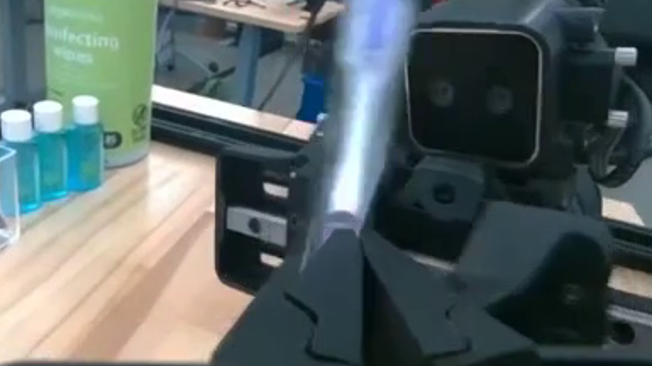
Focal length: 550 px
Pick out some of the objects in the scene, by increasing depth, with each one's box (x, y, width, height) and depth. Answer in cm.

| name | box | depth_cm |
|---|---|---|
| small blue liquid bottle | [32, 100, 36, 102] | 48.0 |
| small blue liquid bottle | [68, 95, 35, 98] | 51.0 |

